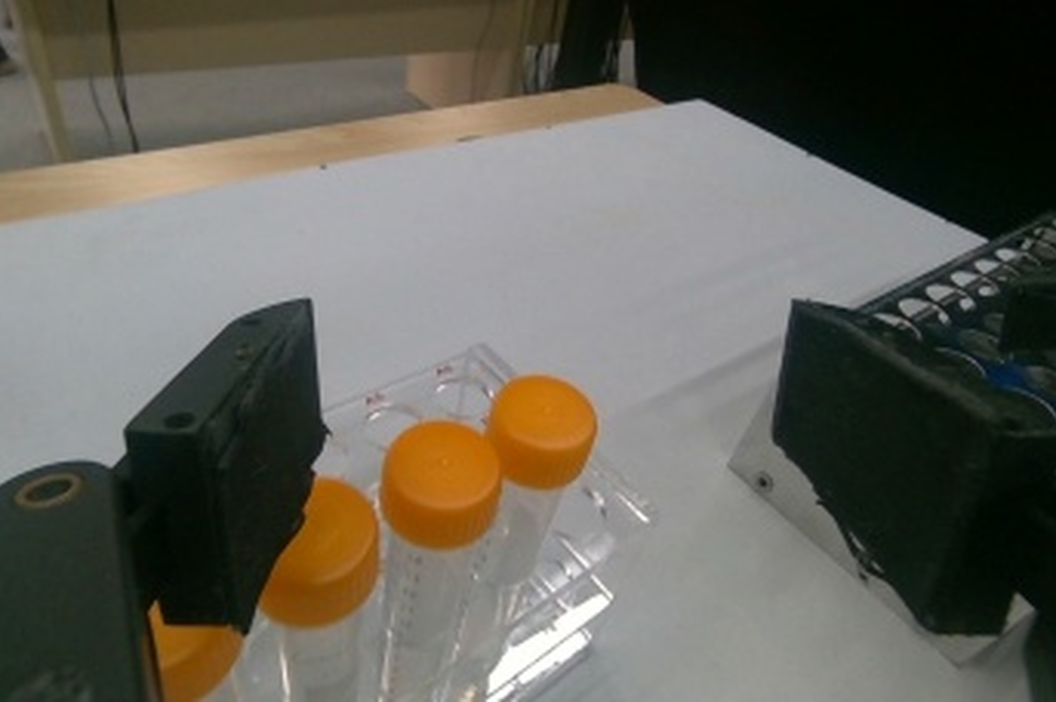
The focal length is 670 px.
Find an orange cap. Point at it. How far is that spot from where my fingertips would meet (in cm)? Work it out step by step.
Where the fingertips would meet: at (539, 344), depth: about 11.2 cm
Orange cap: at (318, 586), depth: about 9.8 cm
Forward = object depth - fingertip depth = 9.8 - 11.2 = -1.4 cm
Right of the fingertips: about -3.3 cm
Down from the fingertips: about 3.5 cm
Distance = sqrt(forward^2 + right^2 + down^2) = sqrt((-1.4)^2 + (-3.3)^2 + 3.5^2) = 5.0 cm
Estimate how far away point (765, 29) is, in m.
1.215
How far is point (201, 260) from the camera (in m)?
0.353
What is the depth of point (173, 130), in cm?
192.2
